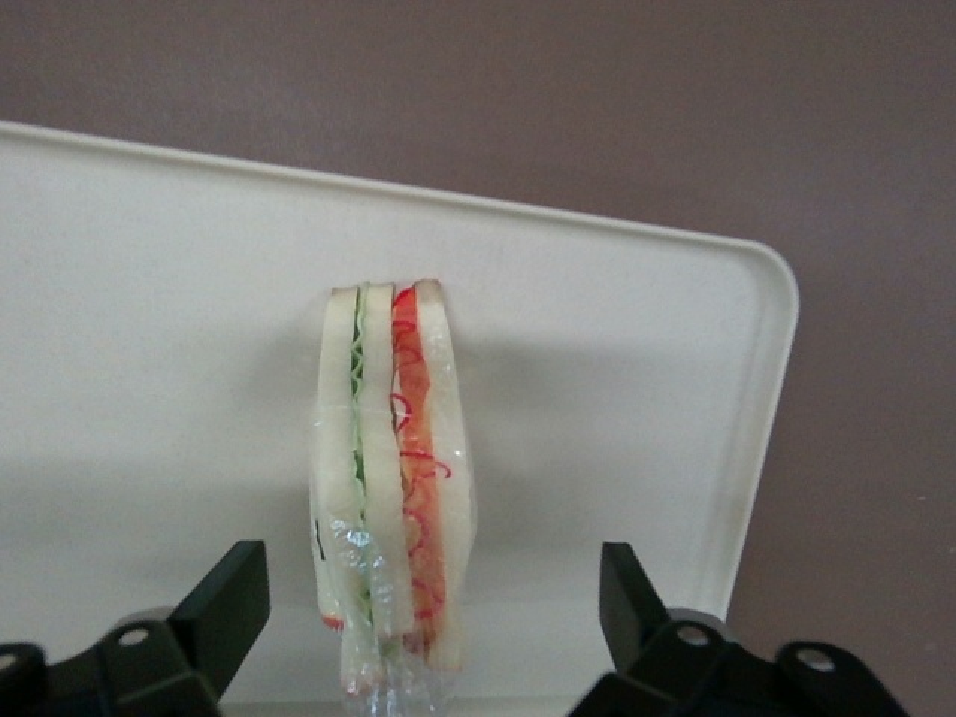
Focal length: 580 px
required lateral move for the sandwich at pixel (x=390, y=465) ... Left.
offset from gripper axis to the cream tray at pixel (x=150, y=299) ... 116mm left, 67mm up.
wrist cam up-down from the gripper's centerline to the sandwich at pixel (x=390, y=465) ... 18mm up.
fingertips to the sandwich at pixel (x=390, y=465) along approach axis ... 23mm.
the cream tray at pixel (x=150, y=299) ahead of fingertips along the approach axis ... 72mm.
